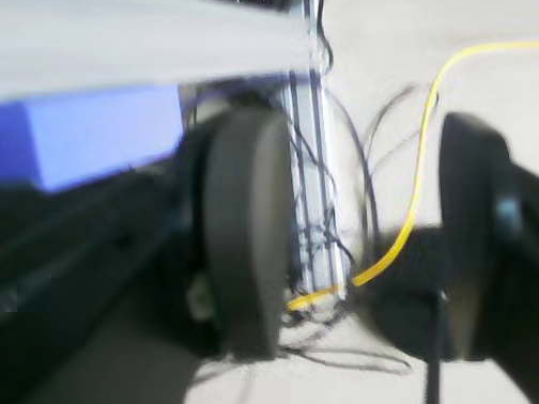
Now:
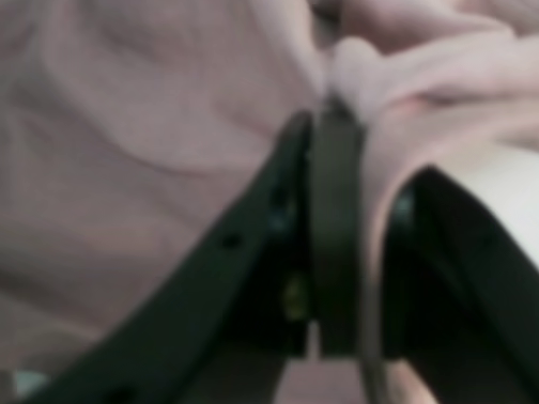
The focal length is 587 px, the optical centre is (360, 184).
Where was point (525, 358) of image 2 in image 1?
on the gripper
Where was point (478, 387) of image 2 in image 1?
on the gripper
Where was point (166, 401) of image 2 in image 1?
on the gripper
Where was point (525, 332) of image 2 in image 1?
on the gripper
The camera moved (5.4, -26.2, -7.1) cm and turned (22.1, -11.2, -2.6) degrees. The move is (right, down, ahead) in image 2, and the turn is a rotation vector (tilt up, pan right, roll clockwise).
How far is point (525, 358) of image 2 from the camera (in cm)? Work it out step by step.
In image 1: it moves with the camera, so can't triangulate
Depth ≈ 6.3 cm
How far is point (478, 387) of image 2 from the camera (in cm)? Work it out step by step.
In image 1: it moves with the camera, so can't triangulate
Depth ≈ 7.3 cm
